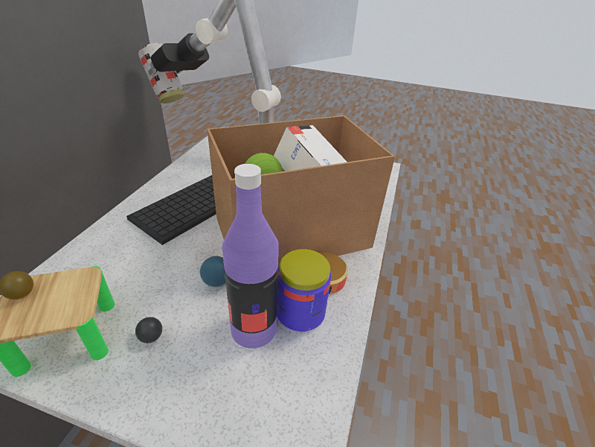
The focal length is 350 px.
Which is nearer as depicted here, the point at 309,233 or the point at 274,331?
the point at 274,331

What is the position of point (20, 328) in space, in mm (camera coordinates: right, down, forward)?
(-371, 141, 474)

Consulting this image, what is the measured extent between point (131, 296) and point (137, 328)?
0.108 metres

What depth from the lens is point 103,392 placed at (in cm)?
49.7

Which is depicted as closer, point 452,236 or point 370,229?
point 370,229

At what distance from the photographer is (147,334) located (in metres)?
0.539

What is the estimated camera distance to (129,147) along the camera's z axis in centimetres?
114.9

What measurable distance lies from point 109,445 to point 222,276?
95.5cm

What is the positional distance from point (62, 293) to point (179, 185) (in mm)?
453

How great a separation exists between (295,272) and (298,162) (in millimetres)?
221

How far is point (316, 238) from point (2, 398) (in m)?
0.933

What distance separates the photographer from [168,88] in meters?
1.025

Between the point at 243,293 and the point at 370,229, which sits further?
the point at 370,229

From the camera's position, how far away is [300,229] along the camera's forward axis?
0.659 metres

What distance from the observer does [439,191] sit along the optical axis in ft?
8.268

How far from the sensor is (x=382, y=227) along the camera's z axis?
831mm

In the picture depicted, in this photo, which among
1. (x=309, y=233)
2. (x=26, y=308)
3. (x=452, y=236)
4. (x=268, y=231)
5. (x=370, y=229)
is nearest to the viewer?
(x=268, y=231)

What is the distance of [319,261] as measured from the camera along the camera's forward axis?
562 millimetres

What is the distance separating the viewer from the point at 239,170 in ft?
1.340

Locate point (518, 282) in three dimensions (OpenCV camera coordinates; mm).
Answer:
(1150, 308, 1848)

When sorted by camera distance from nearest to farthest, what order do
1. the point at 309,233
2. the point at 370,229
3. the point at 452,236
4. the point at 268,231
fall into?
the point at 268,231 → the point at 309,233 → the point at 370,229 → the point at 452,236

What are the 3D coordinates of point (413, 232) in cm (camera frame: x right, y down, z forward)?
(69.6, 5.6, 213.3)

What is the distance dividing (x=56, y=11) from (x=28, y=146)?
31.8 cm
